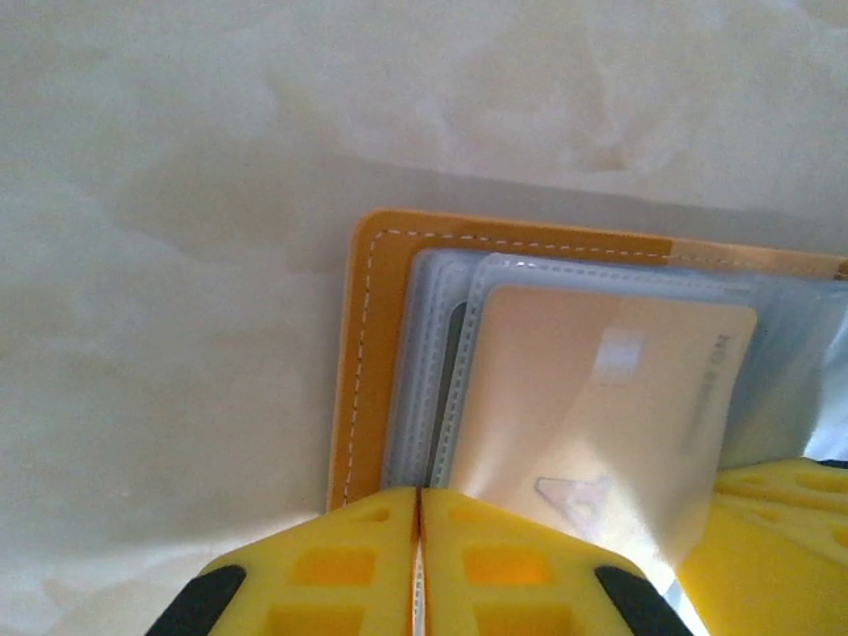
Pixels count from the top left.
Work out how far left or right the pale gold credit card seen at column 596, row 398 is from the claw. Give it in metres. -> The sideways correction needed to align the end effector with the pale gold credit card seen at column 596, row 398 is 0.033 m to the right.
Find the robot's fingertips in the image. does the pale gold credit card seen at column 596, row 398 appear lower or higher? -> In the image, the pale gold credit card seen at column 596, row 398 appears higher than the robot's fingertips.
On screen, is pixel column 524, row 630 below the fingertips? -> Yes.
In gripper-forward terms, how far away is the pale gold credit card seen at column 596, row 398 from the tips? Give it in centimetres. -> Ignoring sideways offset, the pale gold credit card seen at column 596, row 398 is ahead of the fingertips along the gripper's axis by 1.1 cm.
